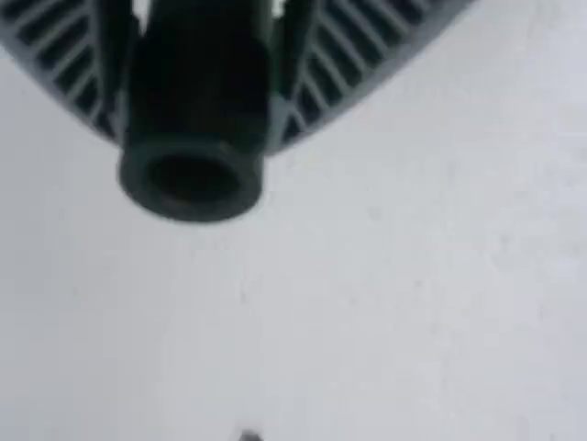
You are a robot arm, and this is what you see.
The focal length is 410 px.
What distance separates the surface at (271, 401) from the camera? About 24.2 centimeters from the camera.
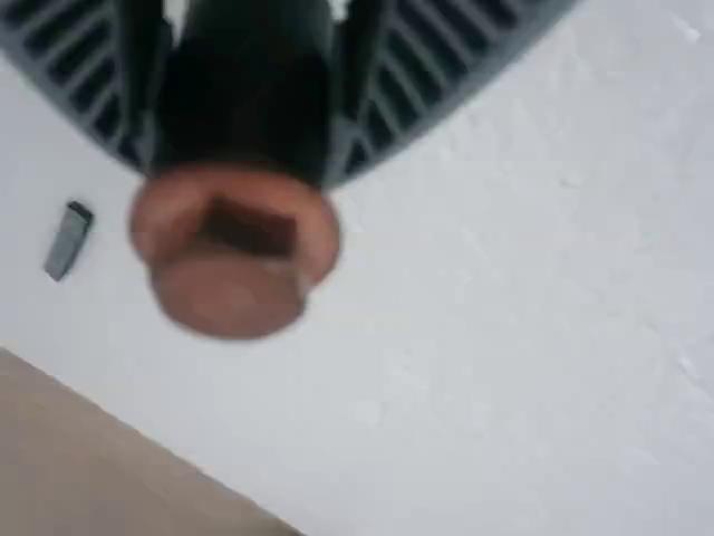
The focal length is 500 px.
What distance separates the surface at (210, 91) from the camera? About 5.9 centimeters from the camera.
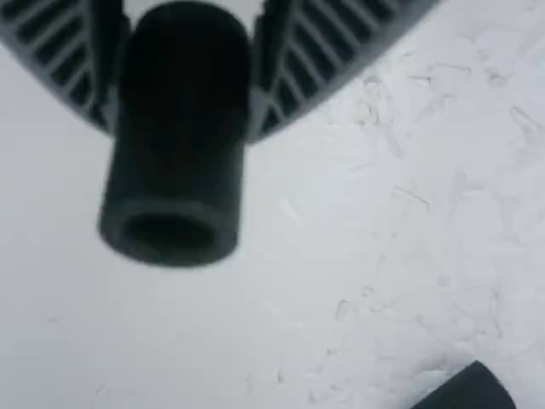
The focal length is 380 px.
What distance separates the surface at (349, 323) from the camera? About 24.0 centimeters from the camera.
